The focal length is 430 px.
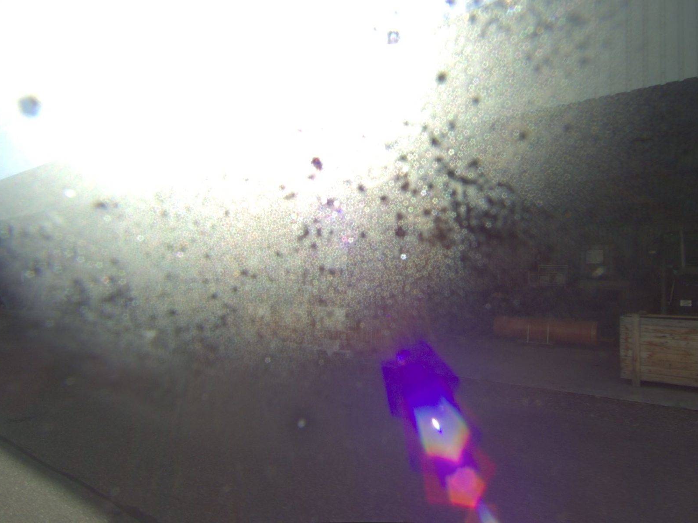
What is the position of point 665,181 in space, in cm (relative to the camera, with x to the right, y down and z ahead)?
(973, -238, 1284)

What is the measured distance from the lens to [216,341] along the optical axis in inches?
363

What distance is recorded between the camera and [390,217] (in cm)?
2043

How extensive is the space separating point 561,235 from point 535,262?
158cm

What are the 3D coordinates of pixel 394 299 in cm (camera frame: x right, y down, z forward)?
(116, 93, 1082)

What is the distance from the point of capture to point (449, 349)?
947 cm

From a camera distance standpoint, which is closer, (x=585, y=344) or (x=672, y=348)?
(x=672, y=348)

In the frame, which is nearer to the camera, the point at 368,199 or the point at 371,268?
the point at 371,268

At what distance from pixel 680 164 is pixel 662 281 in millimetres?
4395

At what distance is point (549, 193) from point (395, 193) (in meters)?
5.60

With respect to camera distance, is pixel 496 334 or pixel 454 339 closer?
pixel 496 334

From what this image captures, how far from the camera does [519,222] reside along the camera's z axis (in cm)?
1647

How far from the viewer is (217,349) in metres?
9.07

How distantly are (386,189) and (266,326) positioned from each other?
26.3ft

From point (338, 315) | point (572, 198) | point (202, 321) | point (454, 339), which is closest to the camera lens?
point (338, 315)

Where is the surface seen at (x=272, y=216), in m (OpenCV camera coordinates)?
(-1.63, -0.94, 9.34)

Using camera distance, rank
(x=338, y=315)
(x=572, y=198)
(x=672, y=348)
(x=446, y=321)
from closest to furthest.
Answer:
1. (x=672, y=348)
2. (x=338, y=315)
3. (x=446, y=321)
4. (x=572, y=198)

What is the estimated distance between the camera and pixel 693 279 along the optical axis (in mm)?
7764

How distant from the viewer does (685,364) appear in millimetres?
5577

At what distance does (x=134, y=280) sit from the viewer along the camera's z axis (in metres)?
15.2

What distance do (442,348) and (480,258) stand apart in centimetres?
1260

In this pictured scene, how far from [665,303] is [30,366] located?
11363mm

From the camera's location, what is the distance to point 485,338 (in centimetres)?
1155
